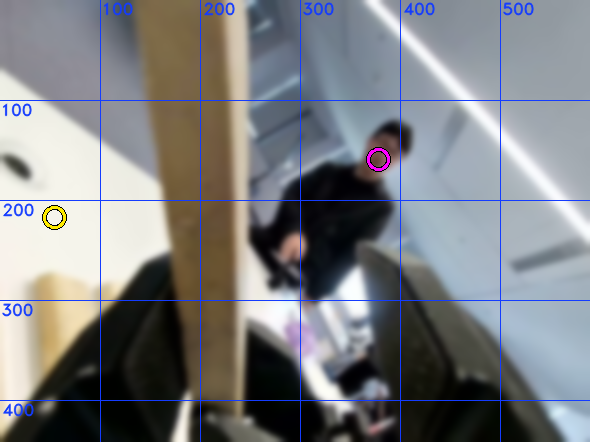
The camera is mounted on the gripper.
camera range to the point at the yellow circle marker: 296 mm
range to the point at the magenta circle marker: 1168 mm
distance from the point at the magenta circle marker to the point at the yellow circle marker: 1102 mm
